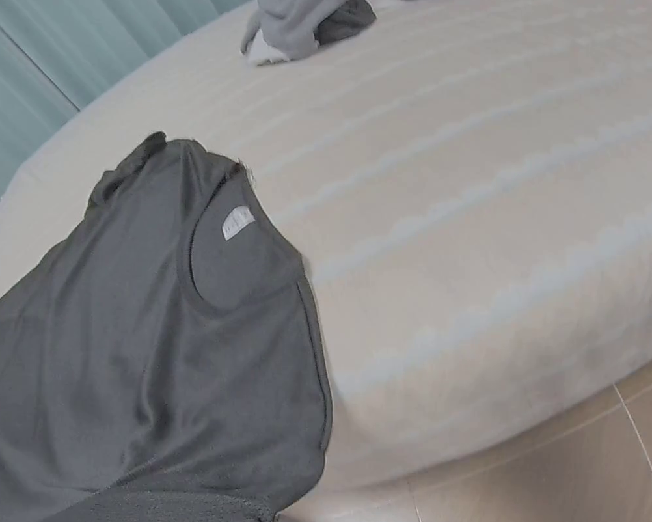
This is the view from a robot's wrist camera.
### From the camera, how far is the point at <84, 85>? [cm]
around 128.8 cm

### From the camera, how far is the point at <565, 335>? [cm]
around 19.4 cm

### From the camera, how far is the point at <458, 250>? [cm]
around 21.6 cm

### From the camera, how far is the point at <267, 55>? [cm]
around 50.7 cm

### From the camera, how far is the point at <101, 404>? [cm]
around 21.4 cm

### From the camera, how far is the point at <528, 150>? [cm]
around 25.1 cm

